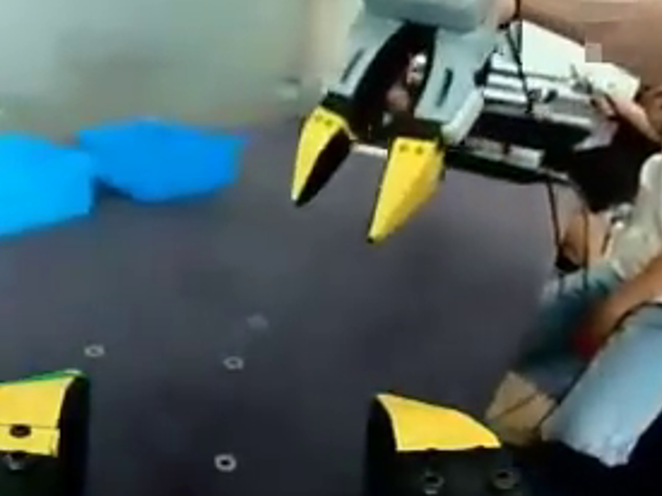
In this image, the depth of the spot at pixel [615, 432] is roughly 788 mm.
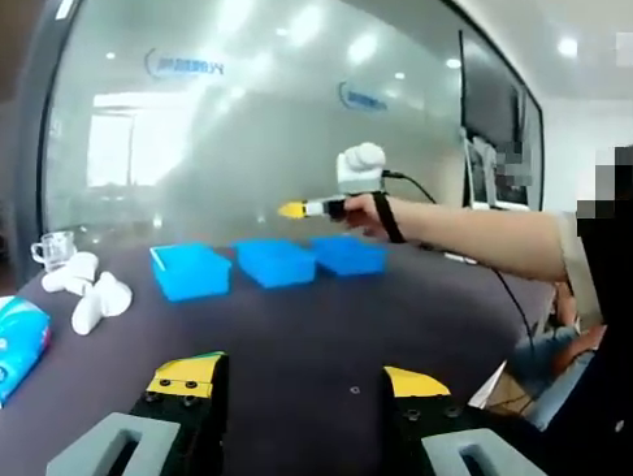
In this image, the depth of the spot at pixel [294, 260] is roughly 504 mm.
